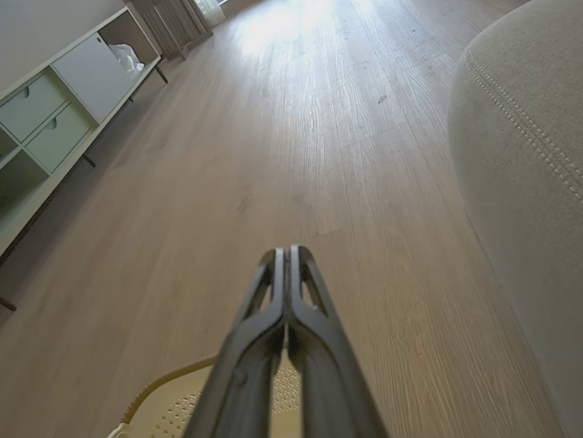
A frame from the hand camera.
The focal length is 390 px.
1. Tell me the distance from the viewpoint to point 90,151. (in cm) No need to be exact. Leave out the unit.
209
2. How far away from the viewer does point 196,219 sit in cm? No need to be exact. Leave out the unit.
107
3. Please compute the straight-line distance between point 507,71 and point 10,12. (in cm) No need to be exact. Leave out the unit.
232
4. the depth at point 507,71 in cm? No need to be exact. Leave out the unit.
34
